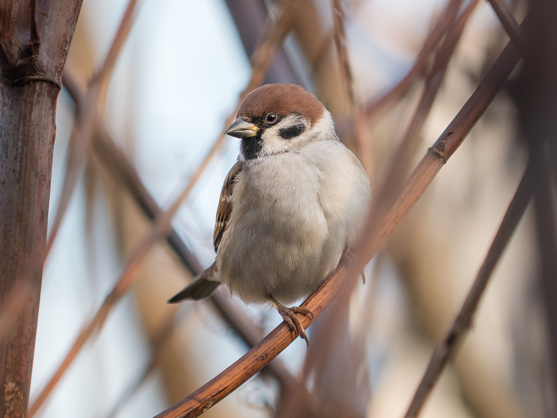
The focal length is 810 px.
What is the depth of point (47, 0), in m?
0.220
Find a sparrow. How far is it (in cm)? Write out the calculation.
Position in the image: (284, 204)
Edge pixels: (264, 300), (306, 93)
Size in the image = √((306 - 264)² + (300 - 93)²) = 211 px
True size ≈ 9.0 cm
Distance = focal length · true size / size in the image = 810 · 9.0 / 211 = 34.5 cm
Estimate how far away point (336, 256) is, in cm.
33.1
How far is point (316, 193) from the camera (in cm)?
33.2
